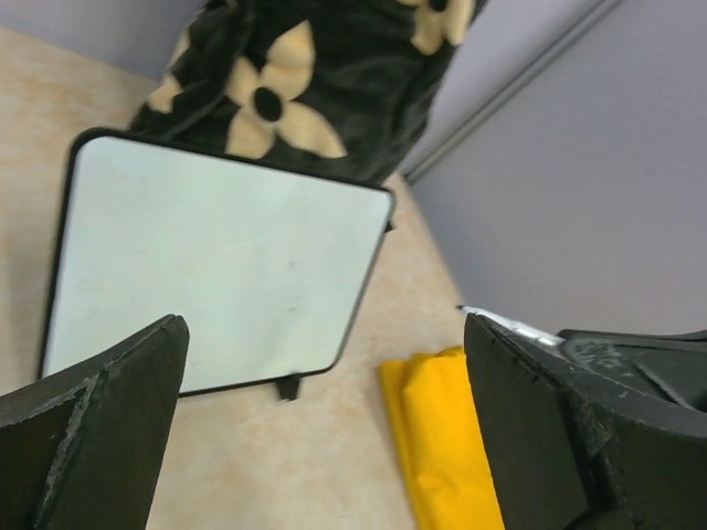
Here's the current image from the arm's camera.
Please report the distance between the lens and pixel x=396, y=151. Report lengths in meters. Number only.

0.532

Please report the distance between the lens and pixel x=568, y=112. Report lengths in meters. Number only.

0.866

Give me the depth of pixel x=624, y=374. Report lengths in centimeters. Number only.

25.9

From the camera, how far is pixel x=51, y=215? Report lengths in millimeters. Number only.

430

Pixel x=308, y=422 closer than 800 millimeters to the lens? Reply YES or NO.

YES

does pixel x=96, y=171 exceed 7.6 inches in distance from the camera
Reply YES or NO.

YES

